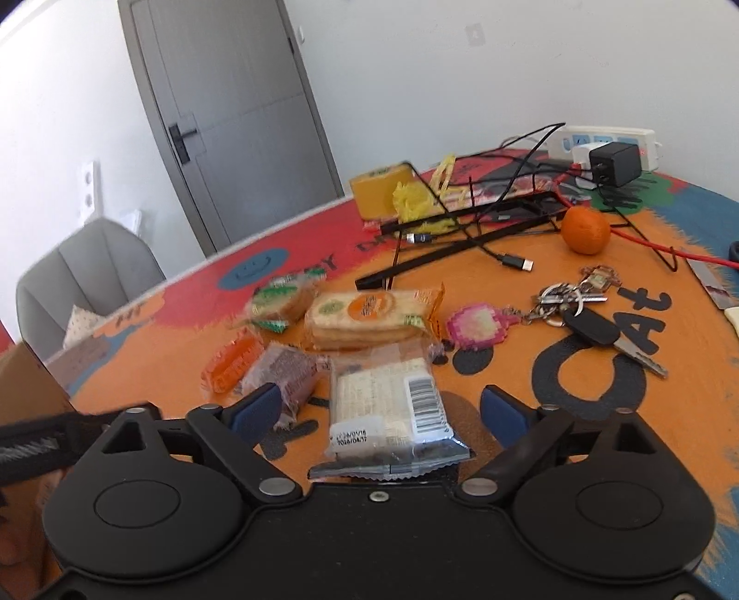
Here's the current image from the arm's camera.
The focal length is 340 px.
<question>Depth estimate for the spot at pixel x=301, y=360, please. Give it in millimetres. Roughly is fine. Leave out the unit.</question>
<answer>199</answer>
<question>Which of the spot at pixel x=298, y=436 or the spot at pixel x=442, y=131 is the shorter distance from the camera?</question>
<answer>spot at pixel x=298, y=436</answer>
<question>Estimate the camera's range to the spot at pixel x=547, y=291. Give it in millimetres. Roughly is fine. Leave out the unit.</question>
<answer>205</answer>
